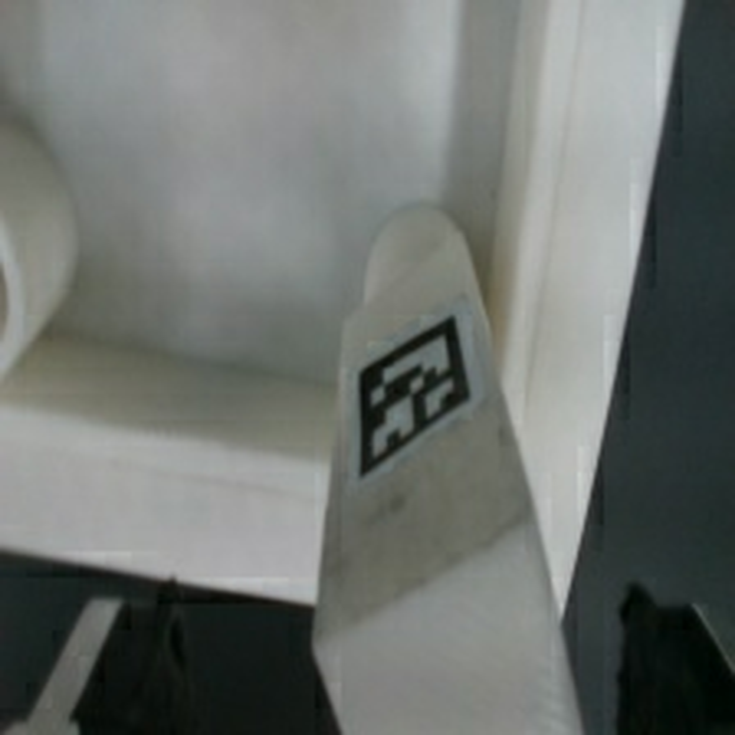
Between the spot at column 405, row 582 and the leg located at column 421, row 493, how far is it? about 1.1 cm
Guess how far the spot at column 536, row 162 is from the lens. about 11.8 cm
From where this photo was taken, how far away is the leg located at column 421, row 493? about 7.9 cm
the spot at column 60, row 254 or the spot at column 424, row 569 nearer to camera the spot at column 424, row 569
Between the spot at column 405, row 582 and the spot at column 96, row 57, which is further from where the shot was taken? the spot at column 96, row 57
From where this photo was taken, how far away is the spot at column 405, row 480? about 8.2 cm
the spot at column 533, row 625 further than 4 cm from cam
Answer yes or no. yes
Say how far the spot at column 536, row 162 is from the spot at column 424, row 569. about 7.1 cm
